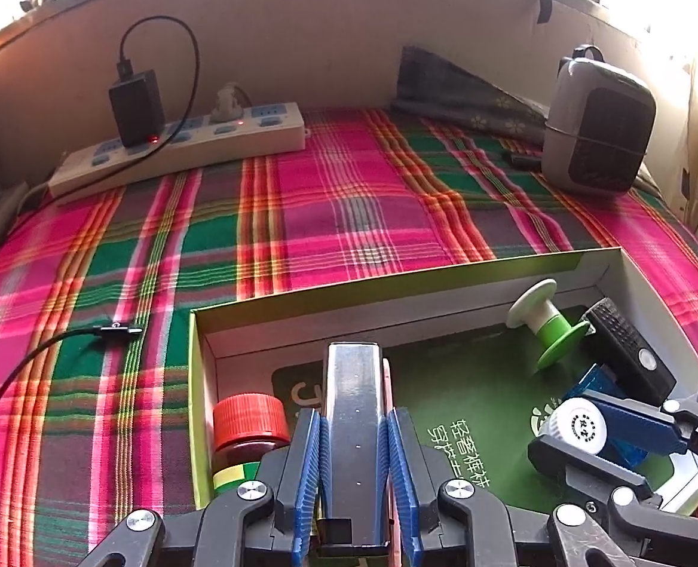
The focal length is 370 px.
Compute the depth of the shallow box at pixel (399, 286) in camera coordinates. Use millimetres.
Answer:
159 mm
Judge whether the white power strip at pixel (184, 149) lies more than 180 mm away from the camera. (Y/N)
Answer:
Y
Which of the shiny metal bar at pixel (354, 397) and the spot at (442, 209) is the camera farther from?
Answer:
the spot at (442, 209)
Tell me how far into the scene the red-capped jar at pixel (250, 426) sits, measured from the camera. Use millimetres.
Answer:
112 mm
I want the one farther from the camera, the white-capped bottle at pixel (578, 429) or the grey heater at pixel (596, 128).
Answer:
the grey heater
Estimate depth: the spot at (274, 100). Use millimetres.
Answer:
381 mm
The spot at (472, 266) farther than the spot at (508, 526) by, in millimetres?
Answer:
105 mm
